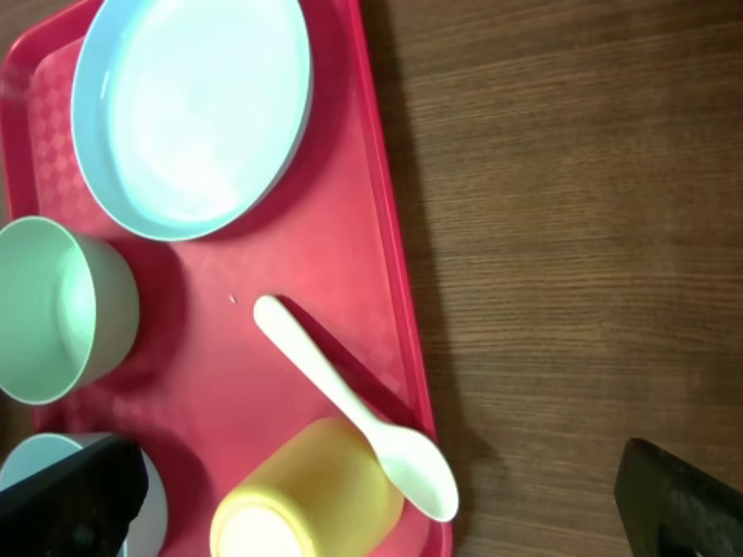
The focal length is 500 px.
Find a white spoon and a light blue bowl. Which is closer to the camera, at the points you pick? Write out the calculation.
White spoon: pixel (409, 457), depth ≈ 24.9 cm
Light blue bowl: pixel (192, 92), depth ≈ 32.5 cm
Depths: 24.9 < 32.5
Closer to the camera: white spoon
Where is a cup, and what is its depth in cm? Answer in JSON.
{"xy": [56, 302], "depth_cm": 36.6}
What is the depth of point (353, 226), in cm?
28.4
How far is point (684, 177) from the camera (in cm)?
22.7
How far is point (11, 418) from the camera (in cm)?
39.3
